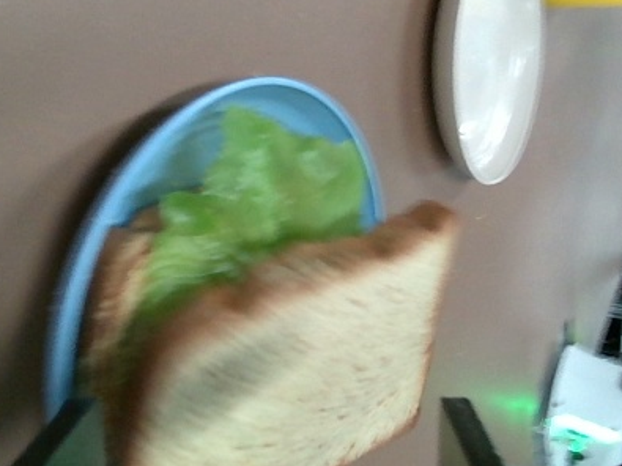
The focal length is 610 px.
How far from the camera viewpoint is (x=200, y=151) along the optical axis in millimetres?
232

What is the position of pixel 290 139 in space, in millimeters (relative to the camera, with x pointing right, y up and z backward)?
(-8, 39, -251)

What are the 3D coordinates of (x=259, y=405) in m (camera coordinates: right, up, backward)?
(-0.018, -0.058, -0.213)

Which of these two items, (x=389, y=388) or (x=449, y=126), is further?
(x=449, y=126)

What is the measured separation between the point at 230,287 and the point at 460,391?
17.12 inches

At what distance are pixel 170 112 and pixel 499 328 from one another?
20.48 inches

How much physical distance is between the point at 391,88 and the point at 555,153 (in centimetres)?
46.1

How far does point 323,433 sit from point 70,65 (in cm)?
16.4

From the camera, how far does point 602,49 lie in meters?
0.935

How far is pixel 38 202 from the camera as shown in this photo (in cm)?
19.9

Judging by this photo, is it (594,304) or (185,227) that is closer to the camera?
(185,227)

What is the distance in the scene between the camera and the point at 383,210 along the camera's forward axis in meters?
0.398

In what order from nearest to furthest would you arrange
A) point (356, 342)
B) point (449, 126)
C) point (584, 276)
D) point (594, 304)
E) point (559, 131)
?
point (356, 342) → point (449, 126) → point (559, 131) → point (584, 276) → point (594, 304)

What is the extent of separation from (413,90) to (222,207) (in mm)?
226

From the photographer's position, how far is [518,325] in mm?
735

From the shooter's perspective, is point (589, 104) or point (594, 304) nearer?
point (589, 104)

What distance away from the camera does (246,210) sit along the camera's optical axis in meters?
0.234

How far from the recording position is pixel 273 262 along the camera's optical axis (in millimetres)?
222

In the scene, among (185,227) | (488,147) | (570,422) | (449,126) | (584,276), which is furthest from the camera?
(584,276)

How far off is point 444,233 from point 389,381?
6.7cm

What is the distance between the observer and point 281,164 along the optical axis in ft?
0.810

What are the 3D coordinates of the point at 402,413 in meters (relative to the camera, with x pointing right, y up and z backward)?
(0.041, -0.080, -0.278)

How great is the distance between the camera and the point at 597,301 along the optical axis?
1.227m
